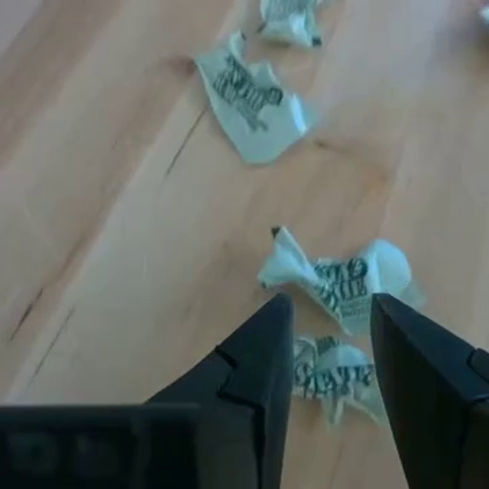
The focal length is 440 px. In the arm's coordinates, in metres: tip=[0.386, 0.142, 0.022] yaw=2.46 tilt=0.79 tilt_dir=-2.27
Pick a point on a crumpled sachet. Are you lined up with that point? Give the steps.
Crumpled sachet: pixel (337, 277)
Spot straight below the gripper: (334, 337)
Error right in the image ≈ 0.001 m
Error up in the image ≈ 0.020 m
Image right, in the arm's axes = (cos(yaw), sin(yaw)) = (cos(2.46), sin(2.46)) = (-0.777, 0.630)
Image up, in the arm's axes = (-sin(yaw), cos(yaw)) = (-0.630, -0.777)
Move = error right · image right + error up · image up = 0.001 · (-0.777, 0.630) + 0.020 · (-0.630, -0.777) = (-0.013, -0.015) m
Goal = tip + move = (0.386, 0.142) + (-0.013, -0.015) = (0.373, 0.127) m
Distance to move = √((-0.013)² + (-0.015)²) = 0.01985 m
Lined up (within 0.02 m)? 0.01985 < 0.02, so yes
